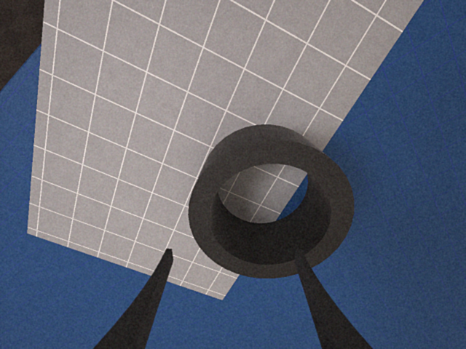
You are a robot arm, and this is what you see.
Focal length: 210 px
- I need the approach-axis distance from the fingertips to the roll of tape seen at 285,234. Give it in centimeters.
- 5.4 cm
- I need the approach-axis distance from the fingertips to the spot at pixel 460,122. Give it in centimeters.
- 7.2 cm
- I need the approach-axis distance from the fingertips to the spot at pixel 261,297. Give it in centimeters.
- 7.5 cm
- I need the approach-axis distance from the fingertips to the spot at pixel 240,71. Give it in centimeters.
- 7.6 cm
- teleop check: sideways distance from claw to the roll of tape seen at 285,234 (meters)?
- Right by 0.041 m
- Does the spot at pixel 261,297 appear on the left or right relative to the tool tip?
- Right
